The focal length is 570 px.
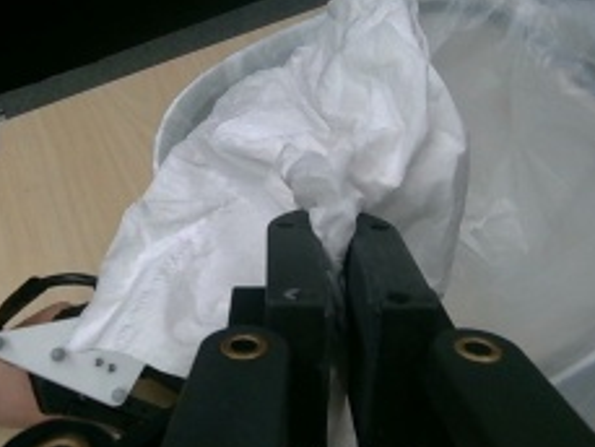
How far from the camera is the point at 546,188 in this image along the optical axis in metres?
0.295

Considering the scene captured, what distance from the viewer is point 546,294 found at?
290 mm

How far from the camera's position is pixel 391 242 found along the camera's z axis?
0.095 metres

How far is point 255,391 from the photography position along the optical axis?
62 millimetres

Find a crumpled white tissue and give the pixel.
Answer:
[292,162]

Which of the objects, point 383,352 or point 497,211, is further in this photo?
point 497,211

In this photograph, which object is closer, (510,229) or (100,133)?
(510,229)

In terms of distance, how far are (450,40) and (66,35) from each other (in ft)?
4.122

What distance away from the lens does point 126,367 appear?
11.07 inches

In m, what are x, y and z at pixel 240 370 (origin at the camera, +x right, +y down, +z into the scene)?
(-0.007, 0.017, 0.066)

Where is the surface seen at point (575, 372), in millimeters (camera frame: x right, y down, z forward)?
(83, 45, 174)

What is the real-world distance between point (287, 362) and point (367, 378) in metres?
0.017

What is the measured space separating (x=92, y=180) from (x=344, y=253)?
1.529ft

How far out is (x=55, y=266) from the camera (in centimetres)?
47.0

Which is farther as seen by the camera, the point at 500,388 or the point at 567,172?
the point at 567,172

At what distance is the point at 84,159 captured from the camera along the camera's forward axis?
0.533 meters

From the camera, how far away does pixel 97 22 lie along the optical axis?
1326 millimetres

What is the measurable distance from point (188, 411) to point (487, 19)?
268 millimetres
